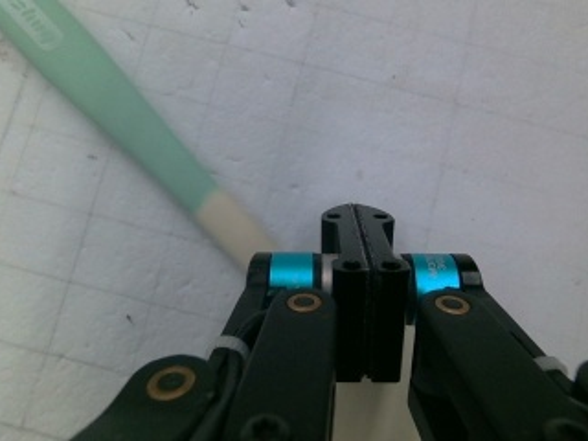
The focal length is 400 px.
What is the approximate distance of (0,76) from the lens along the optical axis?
121 mm

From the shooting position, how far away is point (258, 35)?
0.121 meters

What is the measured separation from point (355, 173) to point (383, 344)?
57 mm

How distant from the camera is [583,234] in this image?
0.369 ft

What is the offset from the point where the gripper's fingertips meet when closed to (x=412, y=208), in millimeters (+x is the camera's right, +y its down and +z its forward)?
(19, -11, 1)

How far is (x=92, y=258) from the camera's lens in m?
0.114

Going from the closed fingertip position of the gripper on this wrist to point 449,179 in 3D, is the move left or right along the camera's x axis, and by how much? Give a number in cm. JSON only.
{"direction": "right", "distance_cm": 3.0}

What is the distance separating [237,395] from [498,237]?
0.094m

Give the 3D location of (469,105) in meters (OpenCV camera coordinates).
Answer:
(0.053, -0.035, 0.117)

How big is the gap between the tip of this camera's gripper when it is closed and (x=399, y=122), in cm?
4.0

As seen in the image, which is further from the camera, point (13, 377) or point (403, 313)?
point (13, 377)

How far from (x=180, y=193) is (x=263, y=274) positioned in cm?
5.2

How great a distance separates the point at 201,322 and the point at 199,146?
50mm

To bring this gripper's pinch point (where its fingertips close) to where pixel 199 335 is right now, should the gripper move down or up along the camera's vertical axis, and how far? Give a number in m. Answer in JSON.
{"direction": "down", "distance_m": 0.024}

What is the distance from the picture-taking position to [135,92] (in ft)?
0.392

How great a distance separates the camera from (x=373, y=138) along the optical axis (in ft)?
0.383

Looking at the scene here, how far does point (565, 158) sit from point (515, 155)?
15mm

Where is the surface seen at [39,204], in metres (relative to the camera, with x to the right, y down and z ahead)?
(-0.072, -0.004, 0.116)

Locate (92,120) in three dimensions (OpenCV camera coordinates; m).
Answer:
(-0.058, -0.029, 0.119)

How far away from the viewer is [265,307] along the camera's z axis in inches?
2.84

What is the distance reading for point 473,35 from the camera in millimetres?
120

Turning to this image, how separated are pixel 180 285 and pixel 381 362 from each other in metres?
0.063

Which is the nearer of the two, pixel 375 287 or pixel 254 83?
pixel 375 287

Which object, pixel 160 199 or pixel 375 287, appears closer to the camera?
pixel 375 287

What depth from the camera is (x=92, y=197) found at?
116mm
